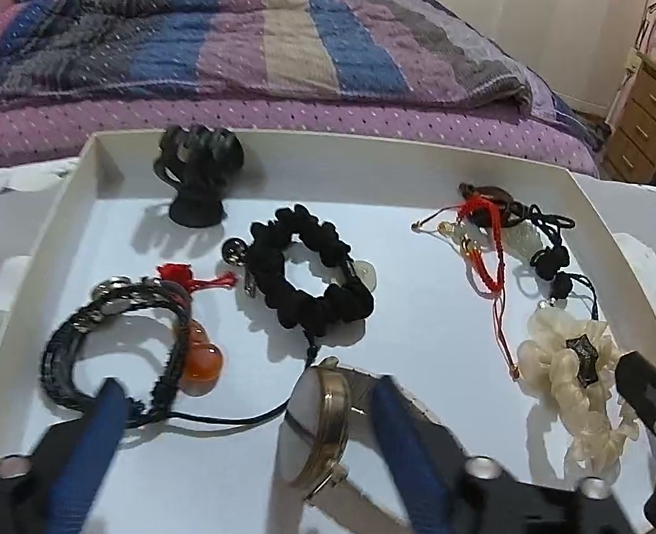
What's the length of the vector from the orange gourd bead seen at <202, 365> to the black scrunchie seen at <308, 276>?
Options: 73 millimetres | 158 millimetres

73 millimetres

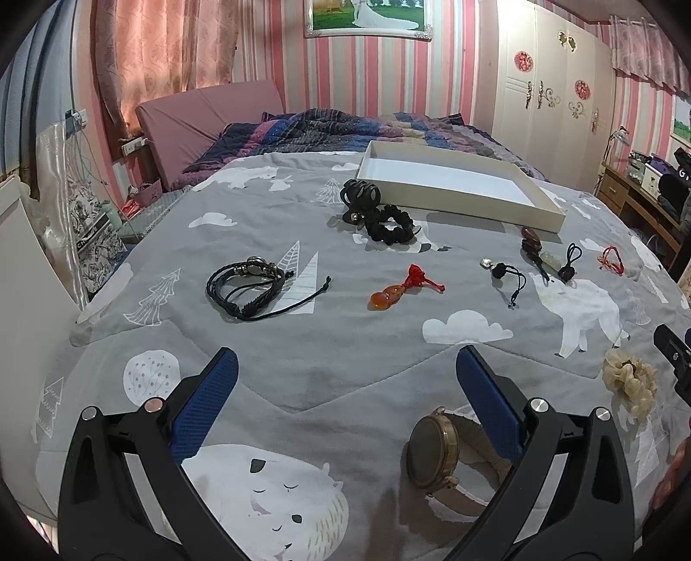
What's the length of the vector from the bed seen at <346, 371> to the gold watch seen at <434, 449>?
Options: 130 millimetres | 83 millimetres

83 millimetres

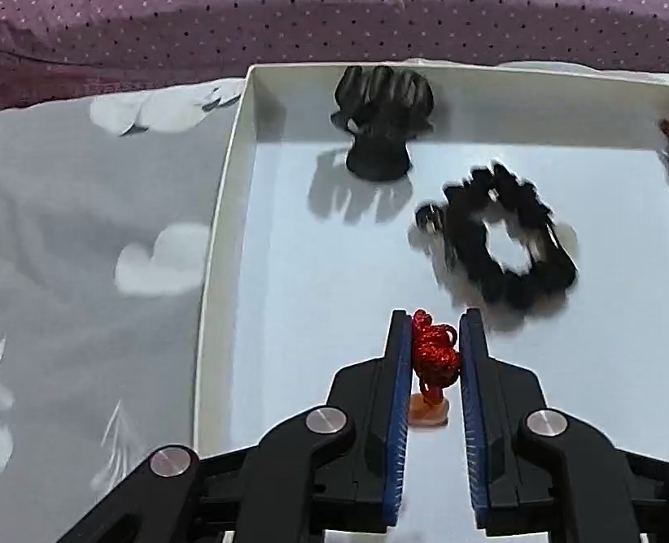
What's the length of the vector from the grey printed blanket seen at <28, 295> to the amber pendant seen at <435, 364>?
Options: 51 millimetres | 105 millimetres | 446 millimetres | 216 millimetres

216 millimetres

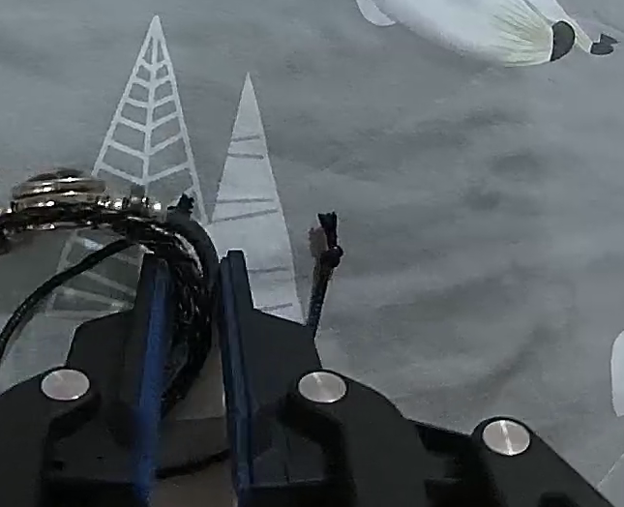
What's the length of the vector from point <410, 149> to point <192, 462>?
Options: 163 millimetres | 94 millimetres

94 millimetres

